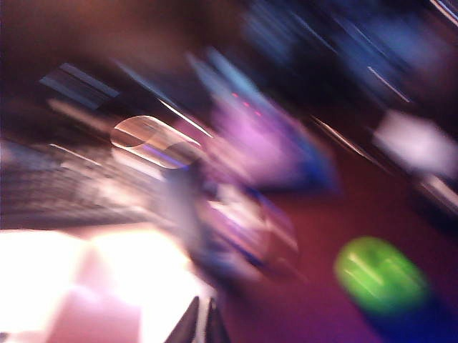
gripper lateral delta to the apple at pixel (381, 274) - 16 centimetres right
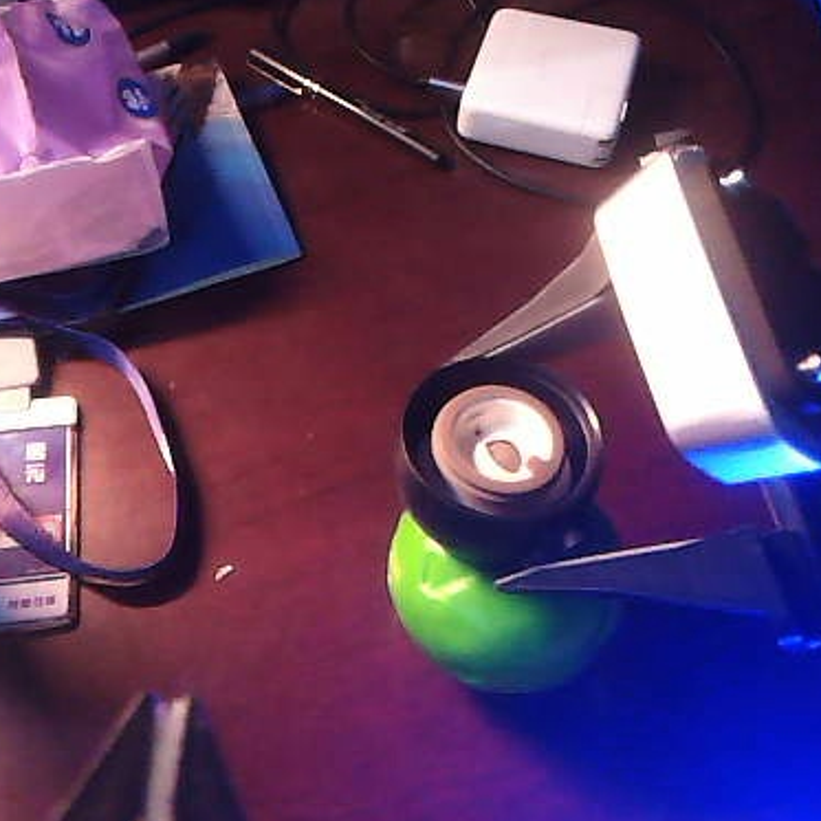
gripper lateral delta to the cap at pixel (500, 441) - 8 centimetres right
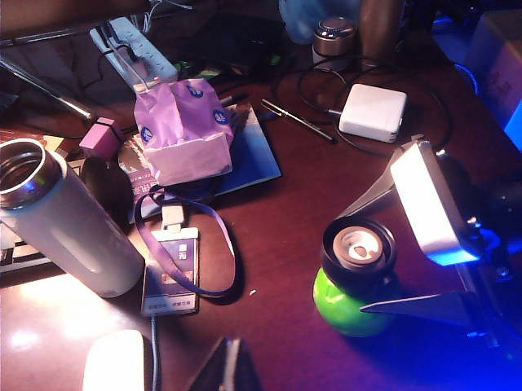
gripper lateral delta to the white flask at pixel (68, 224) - 16 centimetres left
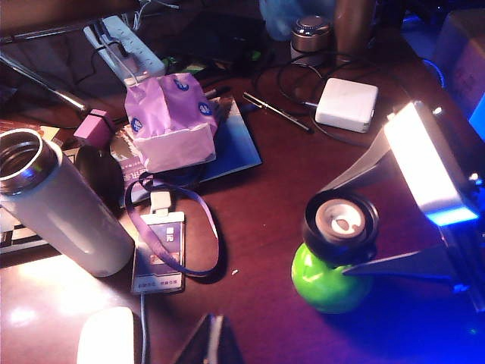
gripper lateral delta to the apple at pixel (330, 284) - 8 centimetres right
